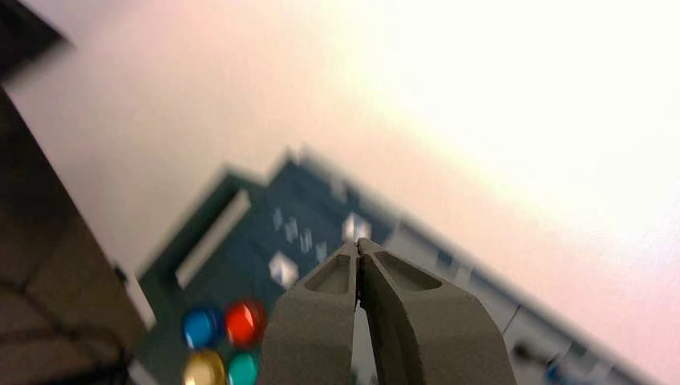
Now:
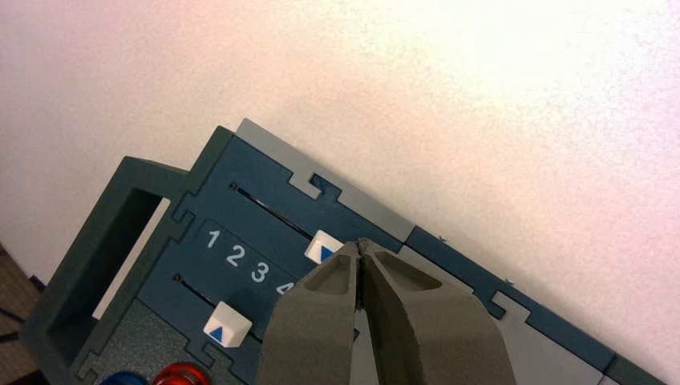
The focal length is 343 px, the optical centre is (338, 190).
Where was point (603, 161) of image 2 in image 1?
[538, 197]
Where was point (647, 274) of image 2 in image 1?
[572, 278]
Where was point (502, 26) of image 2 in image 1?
[469, 107]
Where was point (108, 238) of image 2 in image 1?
[204, 214]
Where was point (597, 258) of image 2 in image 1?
[536, 265]
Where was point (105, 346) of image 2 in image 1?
[194, 284]
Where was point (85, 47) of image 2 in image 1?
[182, 101]
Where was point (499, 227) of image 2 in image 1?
[467, 239]
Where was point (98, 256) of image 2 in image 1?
[195, 225]
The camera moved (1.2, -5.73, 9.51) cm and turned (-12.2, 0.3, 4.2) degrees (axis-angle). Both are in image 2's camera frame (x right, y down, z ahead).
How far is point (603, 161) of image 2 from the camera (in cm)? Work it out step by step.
Same point in image 1: (538, 197)
Lens distortion: small
Corrected for the turn = (538, 197) rotated by (12.2, -0.3, -4.2) degrees = (537, 108)
Shift in x = 537 − 603 = -66 px
Pixels from centre = 537 − 338 = 199 px
Depth = (focal length × move right − pixels from centre × move ahead) ÷ shift = (343 × 1.2 − 199 × 9.51) ÷ (-66) = (411.6 − 1892.49) ÷ (-66) = -1480.89 ÷ (-66) = 22.4 cm
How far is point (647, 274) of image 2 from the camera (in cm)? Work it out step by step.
Same point in image 1: (572, 278)
Lens distortion: small
Corrected for the turn = (572, 278) rotated by (12.2, -0.3, -4.2) degrees = (566, 186)
Shift in y = 186 − 274 = -88 px
Pixels from centre = 186 − 190 = -4 px
Depth = (focal length × move down − pixels from centre × move ahead) ÷ shift = (343 × (-5.73) − (-4) × 9.51) ÷ (-88) = (-1965.39 − (-38.04)) ÷ (-88) = -1927.35 ÷ (-88) = 21.9 cm
